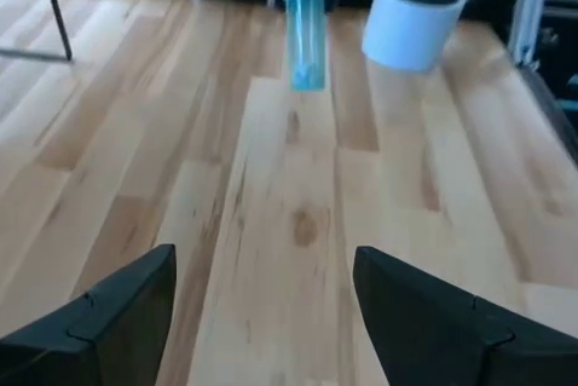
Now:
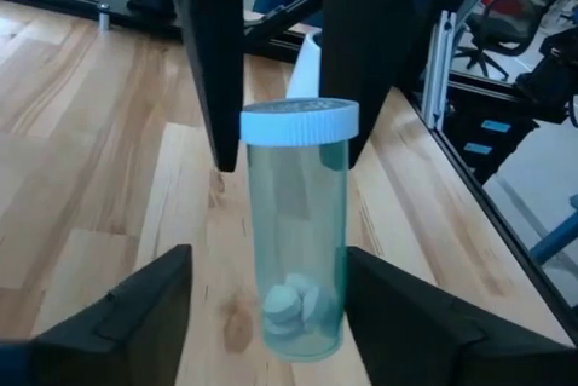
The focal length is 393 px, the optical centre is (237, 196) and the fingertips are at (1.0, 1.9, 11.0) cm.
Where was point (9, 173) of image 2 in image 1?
[136, 123]
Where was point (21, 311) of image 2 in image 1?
[152, 216]
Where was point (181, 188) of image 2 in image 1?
[264, 128]
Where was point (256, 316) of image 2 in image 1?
[320, 221]
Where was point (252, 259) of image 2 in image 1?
[320, 180]
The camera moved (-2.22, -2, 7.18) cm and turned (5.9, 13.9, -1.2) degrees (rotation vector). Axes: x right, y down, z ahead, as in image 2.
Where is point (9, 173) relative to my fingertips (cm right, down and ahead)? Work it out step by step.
Same point in image 1: (136, 123)
Lens distortion: small, but the parallax is too slight for a reliable depth
Depth by eye ≈ 27.7 cm
Right of the camera ≈ -16.3 cm
Down from the camera ≈ -1.6 cm
Offset = (right, down, depth) - fingertips = (-16.3, -1.6, 27.7) - (1.0, 1.9, 11.0) = (-17.3, -3.5, 16.7) cm
Would closing now pinch that exact spot? no
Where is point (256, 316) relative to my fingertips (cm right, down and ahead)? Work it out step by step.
Same point in image 1: (320, 221)
Lens distortion: small
Without the rotation = (320, 221) rotated by (-5.9, -13.9, 1.2) degrees = (223, 262)
Disparity in y = 262 - 316 = -54 px
Pixels from centre = 262 - 196 = 66 px
Depth = (focal length * move down - pixels from centre * move ahead) / disparity = (393 * (-2) - 66 * 7.18) / (-54) = (-786 - 473.88) / (-54) = -1259.88 / (-54) = 23.3 cm
Right of the camera = (x - centre x) * depth / focal length = (256 - 237) * 23.3 / 393 = 1.1 cm
Down from the camera = (y - centre y) * depth / focal length = (316 - 196) * 23.3 / 393 = 7.1 cm
Offset = (right, down, depth) - fingertips = (1.1, 7.1, 23.3) - (1.0, 1.9, 11.0) = (0.1, 5.2, 12.3) cm
Would closing now pinch that exact spot? no
